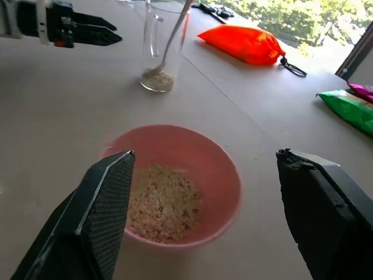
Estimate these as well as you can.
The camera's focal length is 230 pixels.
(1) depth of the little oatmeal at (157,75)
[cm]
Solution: 38.5cm
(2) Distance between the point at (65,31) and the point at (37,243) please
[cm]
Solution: 35.3cm
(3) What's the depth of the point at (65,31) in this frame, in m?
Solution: 0.329m
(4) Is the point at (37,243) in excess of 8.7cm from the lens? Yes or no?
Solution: no
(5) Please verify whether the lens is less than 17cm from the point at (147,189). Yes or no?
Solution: no
